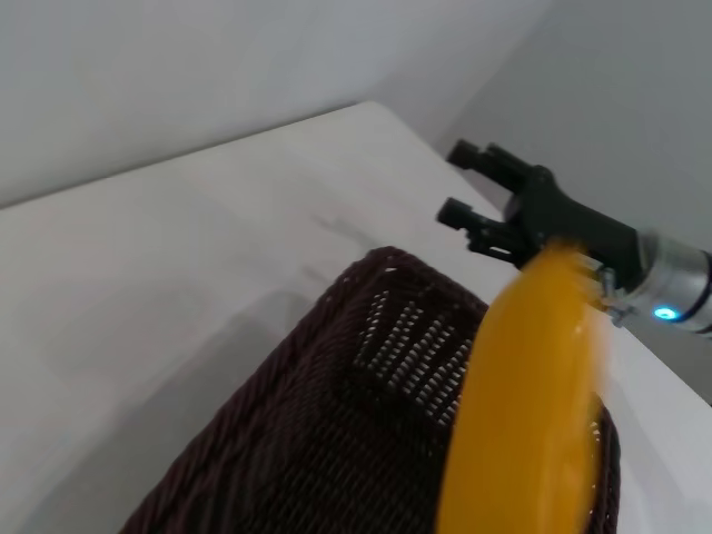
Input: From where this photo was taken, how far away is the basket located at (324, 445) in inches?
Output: 20.5 inches
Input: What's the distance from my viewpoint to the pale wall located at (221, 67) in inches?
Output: 23.7 inches
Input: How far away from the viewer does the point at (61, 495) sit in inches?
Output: 16.2 inches
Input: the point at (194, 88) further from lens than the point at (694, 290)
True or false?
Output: true
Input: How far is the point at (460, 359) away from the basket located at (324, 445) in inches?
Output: 5.2 inches
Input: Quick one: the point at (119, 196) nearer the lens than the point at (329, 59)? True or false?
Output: true
